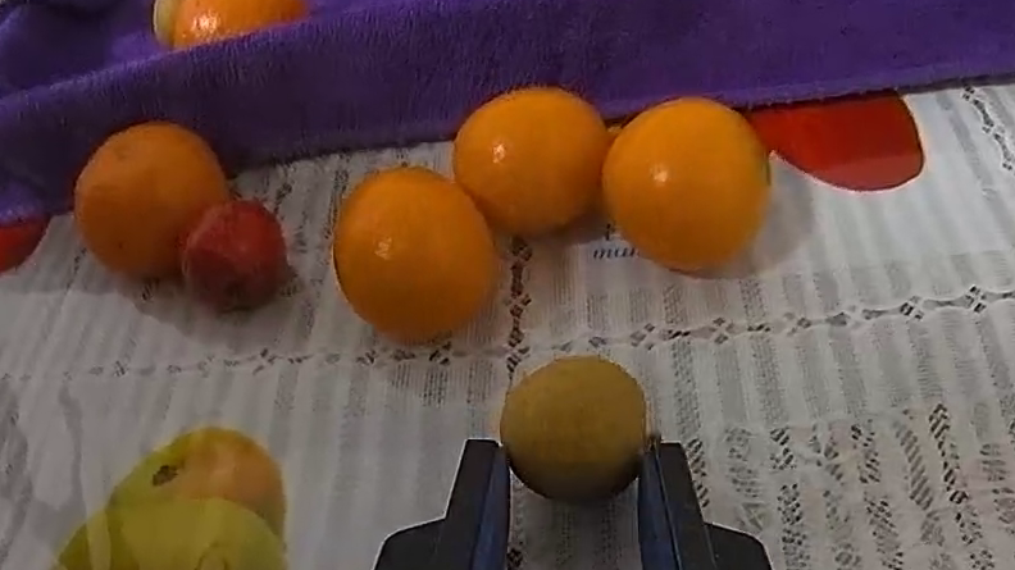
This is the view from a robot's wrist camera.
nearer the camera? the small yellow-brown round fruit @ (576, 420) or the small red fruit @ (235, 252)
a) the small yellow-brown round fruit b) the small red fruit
a
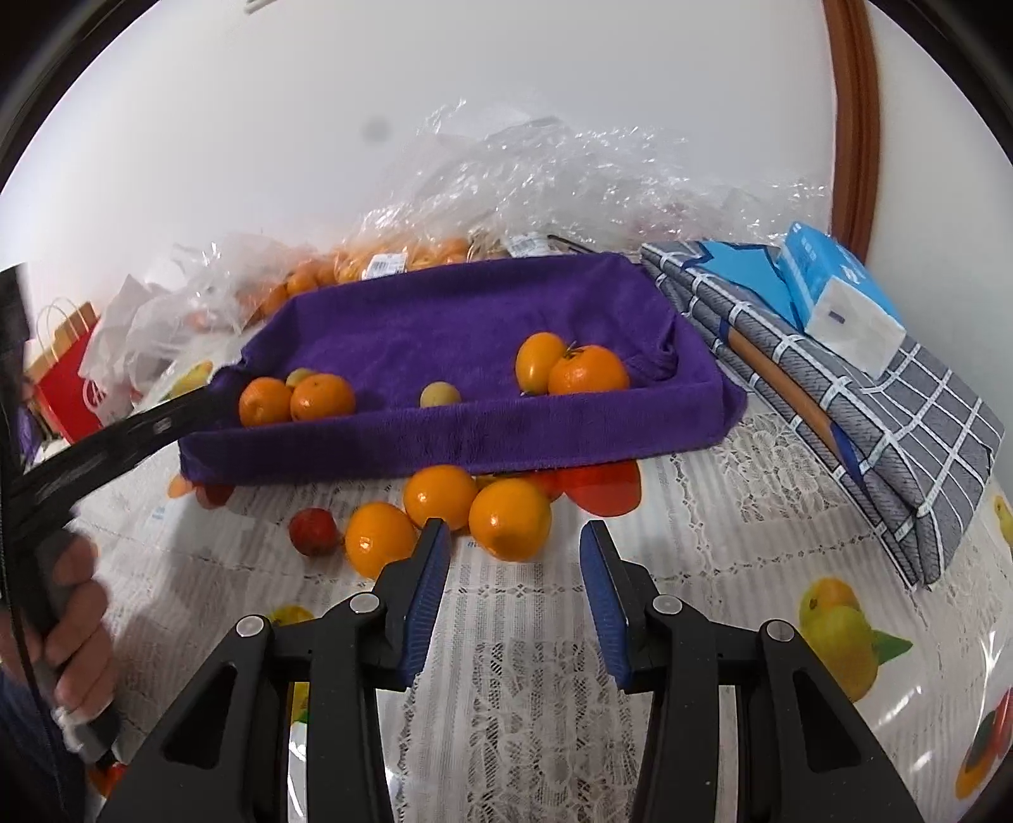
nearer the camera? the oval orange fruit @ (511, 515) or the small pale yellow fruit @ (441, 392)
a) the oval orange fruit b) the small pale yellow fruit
a
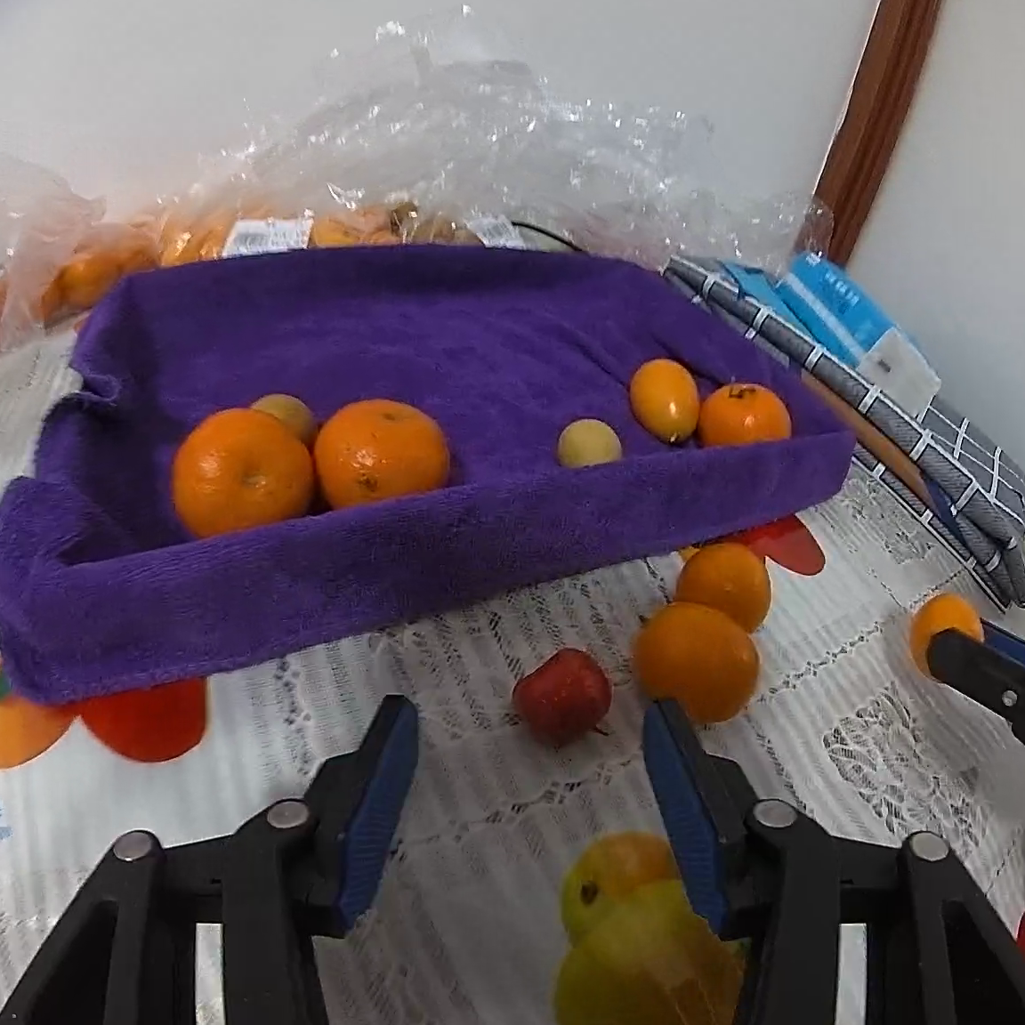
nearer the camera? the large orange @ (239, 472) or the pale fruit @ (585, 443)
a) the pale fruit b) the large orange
b
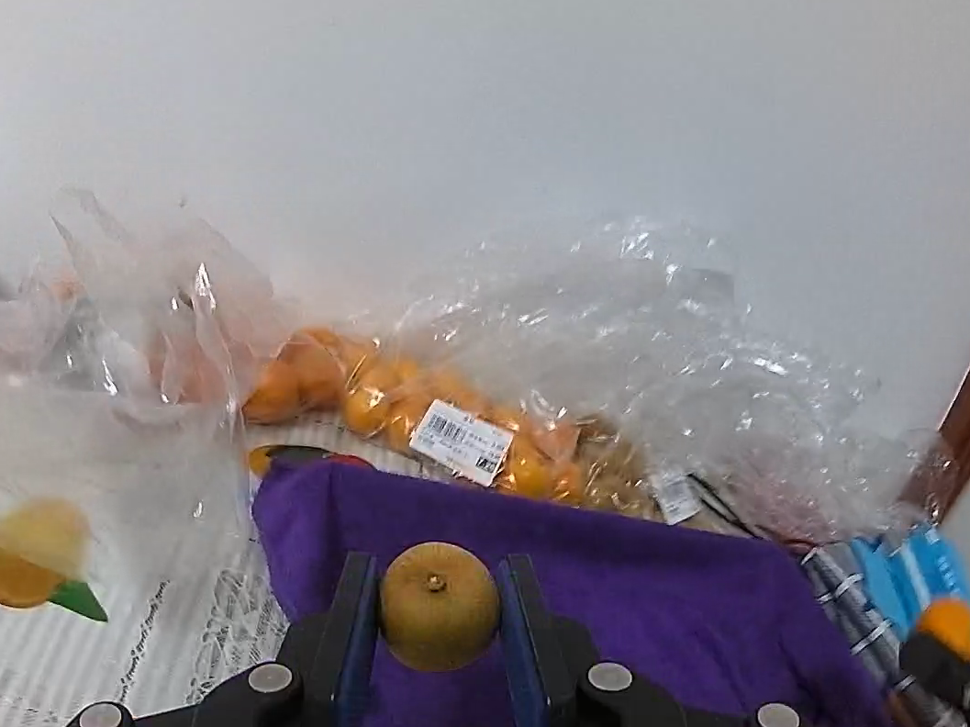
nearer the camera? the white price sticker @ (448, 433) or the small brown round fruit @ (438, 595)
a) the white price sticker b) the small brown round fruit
b
